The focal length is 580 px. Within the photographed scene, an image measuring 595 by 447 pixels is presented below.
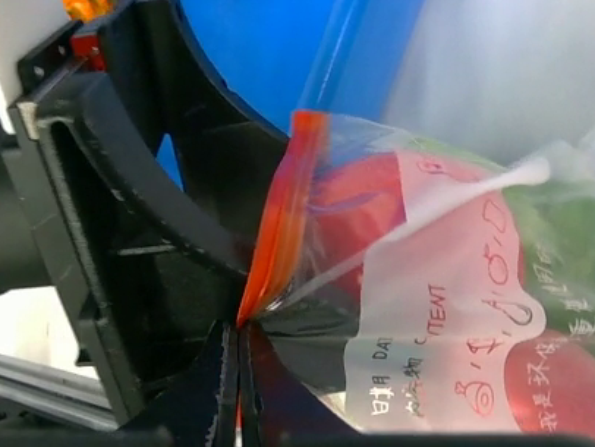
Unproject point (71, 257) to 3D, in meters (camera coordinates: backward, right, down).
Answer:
(-0.139, -0.057, 0.008)

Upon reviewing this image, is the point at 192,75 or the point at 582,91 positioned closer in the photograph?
the point at 192,75

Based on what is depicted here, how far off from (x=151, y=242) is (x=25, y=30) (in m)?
0.06

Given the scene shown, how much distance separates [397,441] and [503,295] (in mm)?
164

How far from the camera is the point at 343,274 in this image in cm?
15.9

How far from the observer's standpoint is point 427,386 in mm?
164

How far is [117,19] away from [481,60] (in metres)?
0.26

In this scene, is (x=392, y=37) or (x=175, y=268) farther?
(x=392, y=37)

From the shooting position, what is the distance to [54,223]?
137 mm

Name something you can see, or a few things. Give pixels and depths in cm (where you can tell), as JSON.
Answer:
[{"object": "bag", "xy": [457, 323], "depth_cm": 17.5}, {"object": "zipper", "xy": [277, 220]}]

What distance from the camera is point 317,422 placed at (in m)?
0.08

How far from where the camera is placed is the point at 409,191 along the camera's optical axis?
0.580 ft

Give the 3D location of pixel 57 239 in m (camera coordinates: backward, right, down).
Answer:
(-0.139, -0.060, 0.004)

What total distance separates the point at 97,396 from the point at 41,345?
104mm

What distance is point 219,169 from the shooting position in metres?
0.22

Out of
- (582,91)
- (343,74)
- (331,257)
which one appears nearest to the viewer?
(331,257)

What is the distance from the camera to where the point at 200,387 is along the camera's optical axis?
0.09 metres

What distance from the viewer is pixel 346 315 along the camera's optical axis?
0.513 ft
